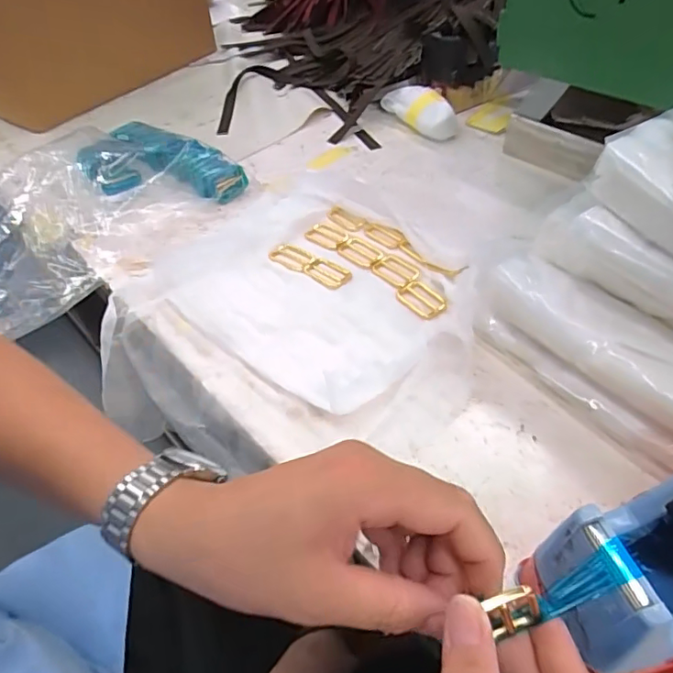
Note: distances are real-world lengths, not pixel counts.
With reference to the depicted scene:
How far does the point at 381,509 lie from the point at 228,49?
95.3 centimetres

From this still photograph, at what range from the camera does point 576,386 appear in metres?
0.395

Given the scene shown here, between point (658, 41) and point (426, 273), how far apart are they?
0.244 m

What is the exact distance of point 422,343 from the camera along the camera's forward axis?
43.7 centimetres

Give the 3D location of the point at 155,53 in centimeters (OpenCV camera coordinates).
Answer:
(-32.6, -51.0, 95.6)

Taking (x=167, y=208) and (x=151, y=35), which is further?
(x=151, y=35)

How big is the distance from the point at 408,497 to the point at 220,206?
0.474m

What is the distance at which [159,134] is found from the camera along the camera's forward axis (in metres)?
0.691

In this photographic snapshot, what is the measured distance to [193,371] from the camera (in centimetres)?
45.2

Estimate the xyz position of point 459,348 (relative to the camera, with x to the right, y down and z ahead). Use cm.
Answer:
(10.1, 1.0, 43.5)

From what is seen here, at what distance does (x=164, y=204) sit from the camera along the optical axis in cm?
61.7

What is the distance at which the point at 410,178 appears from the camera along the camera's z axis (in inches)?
24.89

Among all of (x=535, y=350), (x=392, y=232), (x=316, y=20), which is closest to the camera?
(x=535, y=350)

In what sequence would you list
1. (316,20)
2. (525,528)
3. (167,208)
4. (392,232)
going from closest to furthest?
(525,528) → (392,232) → (167,208) → (316,20)

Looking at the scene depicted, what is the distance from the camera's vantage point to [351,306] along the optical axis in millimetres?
484

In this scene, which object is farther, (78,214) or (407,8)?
(407,8)

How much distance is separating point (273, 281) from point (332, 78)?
0.483 metres

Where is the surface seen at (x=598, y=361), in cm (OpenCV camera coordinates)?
(18.3, 1.8, 37.1)

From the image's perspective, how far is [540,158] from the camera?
2.077ft

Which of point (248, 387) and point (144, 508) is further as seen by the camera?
point (248, 387)

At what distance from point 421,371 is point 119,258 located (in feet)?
1.161

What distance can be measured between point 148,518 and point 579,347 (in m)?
0.303

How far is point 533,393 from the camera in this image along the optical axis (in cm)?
42.1
